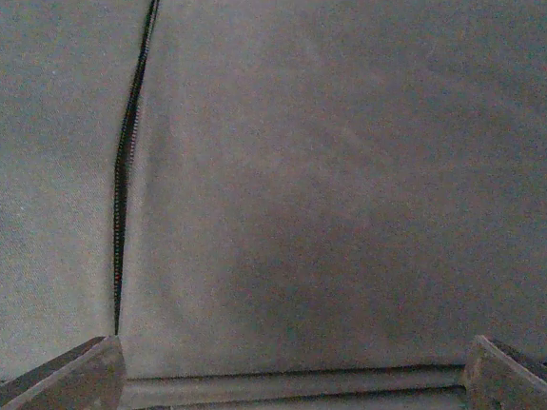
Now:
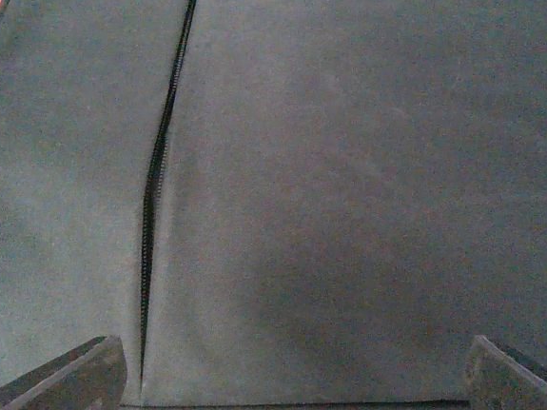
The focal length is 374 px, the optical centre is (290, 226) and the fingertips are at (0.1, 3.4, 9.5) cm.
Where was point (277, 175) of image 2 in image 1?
[253, 142]
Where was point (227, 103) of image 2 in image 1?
[201, 68]
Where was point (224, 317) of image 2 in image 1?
[201, 286]
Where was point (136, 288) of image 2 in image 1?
[109, 257]
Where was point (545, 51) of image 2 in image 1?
[518, 20]
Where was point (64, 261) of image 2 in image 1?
[30, 230]
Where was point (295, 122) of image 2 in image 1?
[272, 88]
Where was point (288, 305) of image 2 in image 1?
[267, 273]
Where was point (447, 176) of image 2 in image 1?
[426, 142]
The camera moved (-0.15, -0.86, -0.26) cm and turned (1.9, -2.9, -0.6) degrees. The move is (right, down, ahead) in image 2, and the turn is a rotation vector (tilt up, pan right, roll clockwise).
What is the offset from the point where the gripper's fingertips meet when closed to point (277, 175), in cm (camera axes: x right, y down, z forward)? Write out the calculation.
Same point in image 1: (253, 142)
Lens distortion: small
With the camera's turn undone = (253, 142) rotated by (-1.9, 2.9, 0.6) degrees = (273, 155)
Parallax in y = 155 - 175 = -20 px
Pixels from centre = 155 - 226 = -71 px
Depth = (focal length * move down - pixels from centre * move ahead) / parallax = (374 * (-0.86) - (-71) * (-0.26)) / (-20) = (-321.64 - 18.46) / (-20) = -340.1 / (-20) = 17.0 cm
Right of the camera = (x - centre x) * depth / focal length = (277 - 290) * 17.0 / 374 = -0.6 cm
Down from the camera = (y - centre y) * depth / focal length = (175 - 226) * 17.0 / 374 = -2.3 cm
From the fingertips = (right, down, depth) - fingertips = (-0.6, -2.3, 17.0) - (0.1, 3.4, 9.5) = (-0.7, -5.7, 7.5) cm
Between the fingers? no
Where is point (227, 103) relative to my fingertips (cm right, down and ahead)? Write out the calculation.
Same point in image 1: (201, 68)
Lens distortion: small
With the camera's turn undone = (201, 68) rotated by (-1.9, 2.9, 0.6) degrees = (223, 83)
Parallax in y = 83 - 103 = -20 px
Pixels from centre = 83 - 226 = -143 px
Depth = (focal length * move down - pixels from centre * move ahead) / parallax = (374 * (-0.86) - (-143) * (-0.26)) / (-20) = (-321.64 - 37.18) / (-20) = -358.82 / (-20) = 17.9 cm
Right of the camera = (x - centre x) * depth / focal length = (227 - 290) * 17.9 / 374 = -3.0 cm
Down from the camera = (y - centre y) * depth / focal length = (103 - 226) * 17.9 / 374 = -5.9 cm
From the fingertips = (right, down, depth) - fingertips = (-3.0, -5.9, 17.9) - (0.1, 3.4, 9.5) = (-3.1, -9.3, 8.4) cm
Between the fingers? no
